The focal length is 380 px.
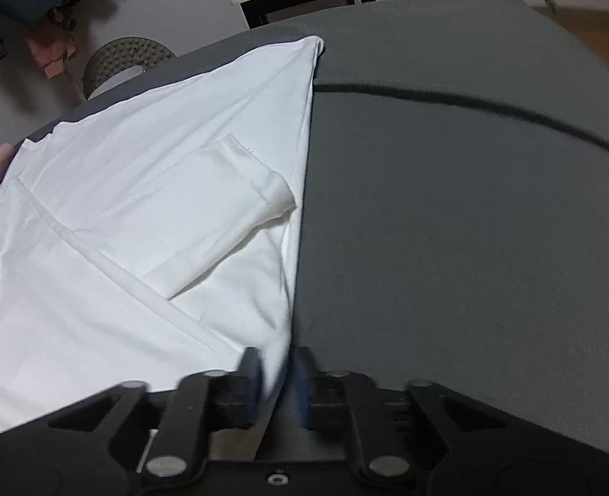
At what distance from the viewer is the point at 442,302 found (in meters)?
0.143

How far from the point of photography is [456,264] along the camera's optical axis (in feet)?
0.497

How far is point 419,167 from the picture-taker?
0.631 feet

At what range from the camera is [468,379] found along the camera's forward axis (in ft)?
0.396

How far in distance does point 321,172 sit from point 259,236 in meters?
0.054

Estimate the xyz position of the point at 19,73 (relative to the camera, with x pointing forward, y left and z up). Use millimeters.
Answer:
(1109, 1163, 752)

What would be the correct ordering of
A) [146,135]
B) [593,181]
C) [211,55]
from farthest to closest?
[211,55] > [146,135] > [593,181]

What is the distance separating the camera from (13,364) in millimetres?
169

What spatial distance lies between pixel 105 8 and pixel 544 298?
1743 mm

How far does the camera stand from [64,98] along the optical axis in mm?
1336

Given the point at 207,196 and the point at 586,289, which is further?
the point at 207,196

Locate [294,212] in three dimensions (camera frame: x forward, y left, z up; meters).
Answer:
(0.192, 0.005, 0.018)

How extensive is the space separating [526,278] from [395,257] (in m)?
0.059

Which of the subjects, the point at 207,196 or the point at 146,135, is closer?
the point at 207,196

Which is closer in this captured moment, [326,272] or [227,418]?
[227,418]

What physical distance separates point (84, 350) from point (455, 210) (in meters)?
0.195

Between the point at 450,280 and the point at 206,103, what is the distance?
245 millimetres

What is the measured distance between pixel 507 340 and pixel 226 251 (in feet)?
0.432

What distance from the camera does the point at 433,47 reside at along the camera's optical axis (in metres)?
0.275

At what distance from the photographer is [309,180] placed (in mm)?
207

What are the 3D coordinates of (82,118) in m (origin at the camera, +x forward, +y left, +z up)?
(0.406, 0.282, 0.172)

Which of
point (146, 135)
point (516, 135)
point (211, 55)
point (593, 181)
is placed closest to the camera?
point (593, 181)

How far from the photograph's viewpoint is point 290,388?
0.411 ft
